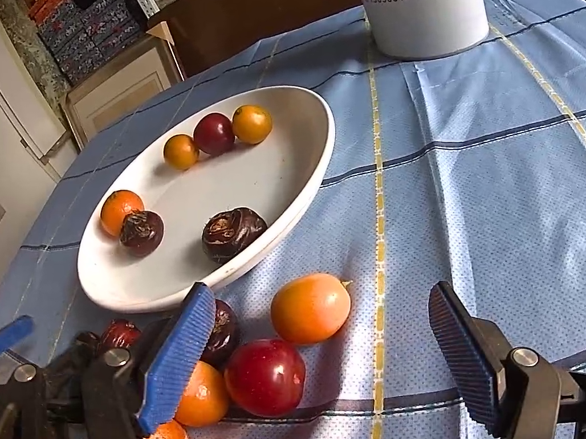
In reality, the orange-yellow fruit near 309,307 is 0.040 metres wide.
The orange-yellow fruit near 309,307 sits 0.157 metres from the camera.
Looking at the blue checked cloth near 560,176 and the white oval plate near 275,176, the camera sits closer to the blue checked cloth.
